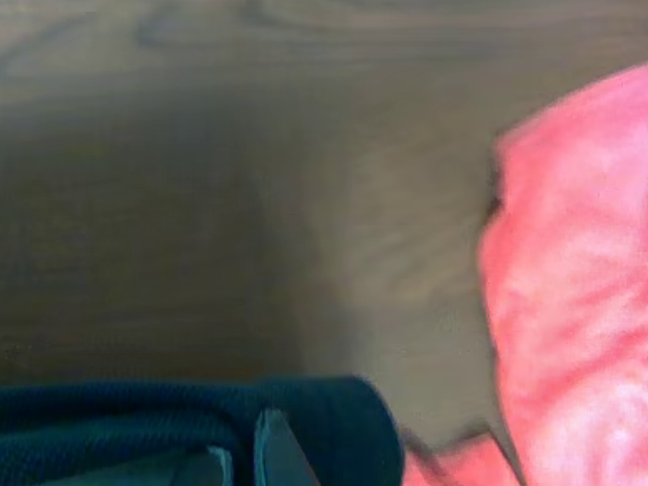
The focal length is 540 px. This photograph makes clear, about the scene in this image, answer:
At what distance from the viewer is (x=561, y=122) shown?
481 millimetres

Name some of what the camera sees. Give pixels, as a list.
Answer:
- black cloth (45, 435)

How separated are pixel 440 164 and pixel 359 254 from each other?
10.2cm

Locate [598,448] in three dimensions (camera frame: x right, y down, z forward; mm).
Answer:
(198, 150, 424)

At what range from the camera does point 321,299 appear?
1.409ft

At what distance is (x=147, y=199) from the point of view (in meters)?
0.424

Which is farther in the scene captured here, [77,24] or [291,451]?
[77,24]

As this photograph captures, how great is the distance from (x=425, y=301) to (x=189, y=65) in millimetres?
274

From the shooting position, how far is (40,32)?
0.437 metres

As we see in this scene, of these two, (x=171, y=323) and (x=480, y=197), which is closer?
(x=171, y=323)

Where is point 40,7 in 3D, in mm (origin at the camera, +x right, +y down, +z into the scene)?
(-245, -205, 441)

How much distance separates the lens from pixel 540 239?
45.5 cm

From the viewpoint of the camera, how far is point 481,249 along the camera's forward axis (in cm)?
45.5

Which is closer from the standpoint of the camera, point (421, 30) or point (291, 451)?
point (291, 451)

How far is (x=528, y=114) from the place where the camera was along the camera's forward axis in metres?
0.485

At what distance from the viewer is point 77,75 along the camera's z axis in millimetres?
435

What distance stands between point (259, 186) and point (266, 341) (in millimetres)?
125

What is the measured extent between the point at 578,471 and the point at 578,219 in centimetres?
19.1
